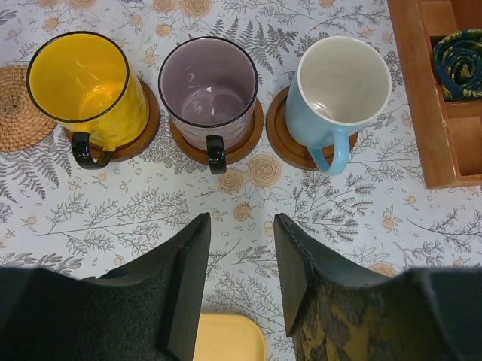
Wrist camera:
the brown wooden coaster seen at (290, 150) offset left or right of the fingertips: right by 0.054 metres
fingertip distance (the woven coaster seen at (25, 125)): 0.322 metres
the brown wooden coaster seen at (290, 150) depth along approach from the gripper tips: 0.167 metres
